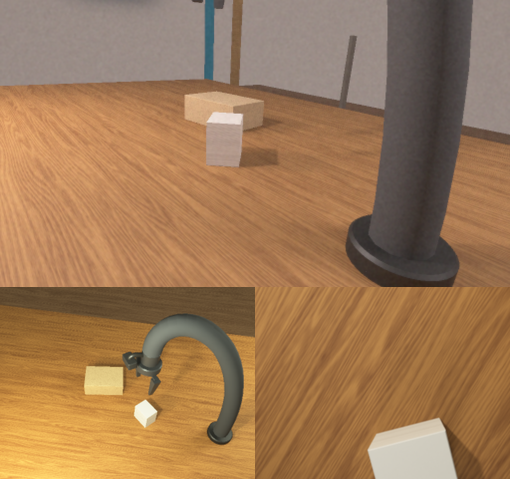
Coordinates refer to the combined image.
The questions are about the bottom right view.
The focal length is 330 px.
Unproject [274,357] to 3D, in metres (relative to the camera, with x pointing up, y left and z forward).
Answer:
(0.025, 0.106, 0.345)

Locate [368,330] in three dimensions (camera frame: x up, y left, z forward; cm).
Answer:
(5.2, 1.4, 33.5)

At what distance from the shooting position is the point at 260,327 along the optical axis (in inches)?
13.58

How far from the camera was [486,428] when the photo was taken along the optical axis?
32.9cm

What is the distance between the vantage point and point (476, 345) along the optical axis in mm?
326

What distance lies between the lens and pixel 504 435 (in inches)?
12.88

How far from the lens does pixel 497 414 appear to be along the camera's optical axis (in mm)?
327

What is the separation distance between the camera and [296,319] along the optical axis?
34.1 centimetres

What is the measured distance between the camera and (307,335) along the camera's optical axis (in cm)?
34.1

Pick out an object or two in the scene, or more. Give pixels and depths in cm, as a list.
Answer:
- box (412, 462): 26.9 cm

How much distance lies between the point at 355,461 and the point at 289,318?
6.14 inches

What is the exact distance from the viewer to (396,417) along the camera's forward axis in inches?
13.26
